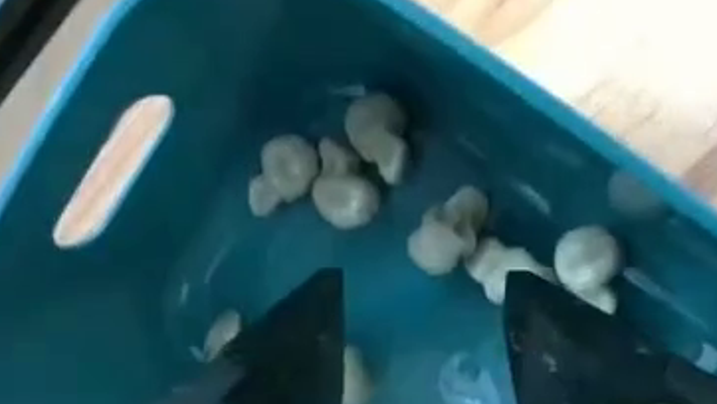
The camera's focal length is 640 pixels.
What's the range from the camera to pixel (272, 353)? 7.4 centimetres.
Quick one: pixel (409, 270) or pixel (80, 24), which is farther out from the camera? Pixel (80, 24).
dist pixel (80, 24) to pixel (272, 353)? 12.7 centimetres.
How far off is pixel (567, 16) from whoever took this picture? 13.1 centimetres.
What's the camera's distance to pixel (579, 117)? 7.4 centimetres.
